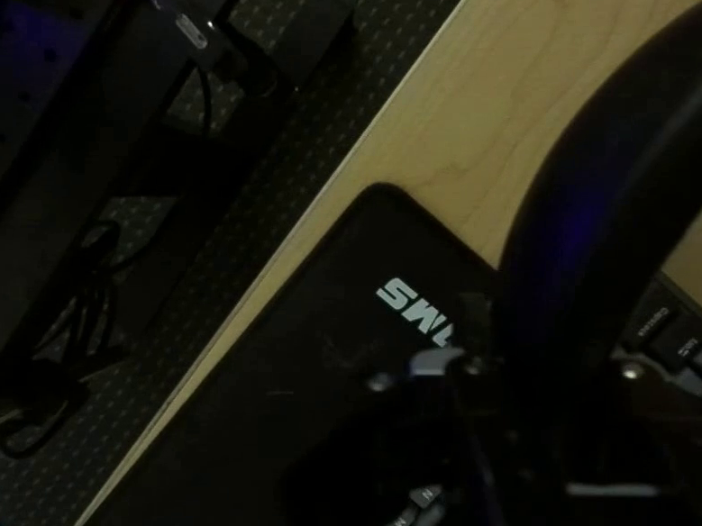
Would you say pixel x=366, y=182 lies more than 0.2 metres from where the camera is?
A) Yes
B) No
A
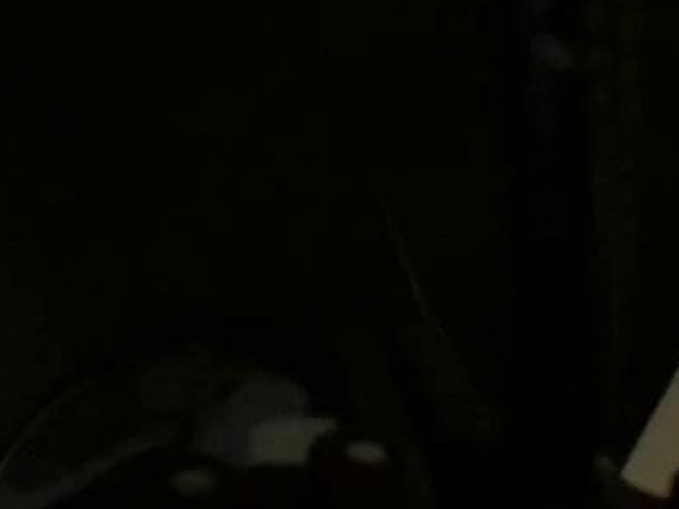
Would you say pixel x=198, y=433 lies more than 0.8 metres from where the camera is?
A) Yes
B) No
B
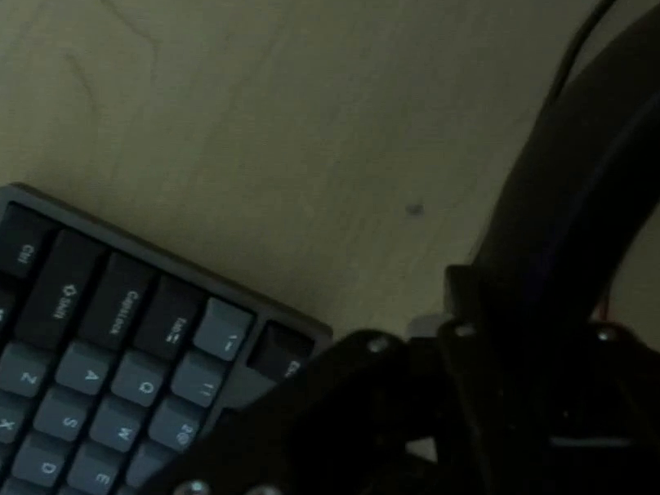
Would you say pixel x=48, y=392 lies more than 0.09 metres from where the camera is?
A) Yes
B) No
A
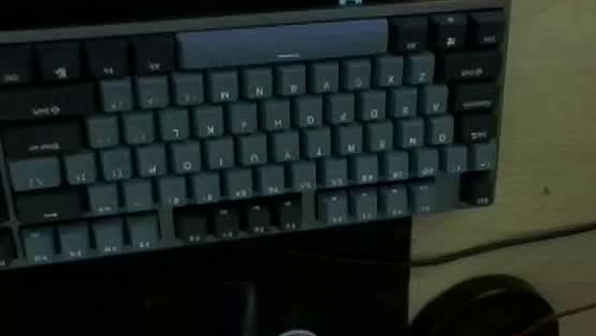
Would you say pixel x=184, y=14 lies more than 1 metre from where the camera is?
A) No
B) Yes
A
